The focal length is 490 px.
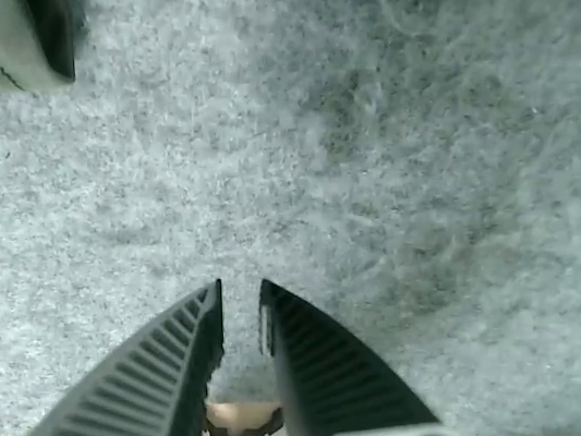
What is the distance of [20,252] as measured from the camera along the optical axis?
16.5 centimetres

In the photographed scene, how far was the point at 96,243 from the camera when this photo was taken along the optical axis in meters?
0.165

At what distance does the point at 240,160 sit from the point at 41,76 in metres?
0.057

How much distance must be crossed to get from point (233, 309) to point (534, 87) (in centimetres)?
12.1

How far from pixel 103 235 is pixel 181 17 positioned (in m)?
0.079

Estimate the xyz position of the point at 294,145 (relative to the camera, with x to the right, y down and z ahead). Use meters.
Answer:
(0.001, -0.021, 0.145)

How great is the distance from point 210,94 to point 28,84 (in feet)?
0.145

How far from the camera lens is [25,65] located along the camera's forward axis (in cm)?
10.6

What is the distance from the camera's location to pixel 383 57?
0.415 ft

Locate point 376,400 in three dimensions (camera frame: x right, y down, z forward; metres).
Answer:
(0.015, 0.032, 0.089)

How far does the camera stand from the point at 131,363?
0.097 metres

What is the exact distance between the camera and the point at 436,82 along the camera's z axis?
0.132 m

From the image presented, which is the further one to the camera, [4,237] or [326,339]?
[4,237]

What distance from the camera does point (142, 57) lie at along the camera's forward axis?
12.5 centimetres

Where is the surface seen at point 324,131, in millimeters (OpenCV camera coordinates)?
(10, -25, 142)

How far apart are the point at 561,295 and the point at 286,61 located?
0.470 feet

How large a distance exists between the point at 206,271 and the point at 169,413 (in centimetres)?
9.2

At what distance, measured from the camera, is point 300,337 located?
11.0 centimetres

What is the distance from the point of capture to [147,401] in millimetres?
87

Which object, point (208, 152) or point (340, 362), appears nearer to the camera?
point (340, 362)
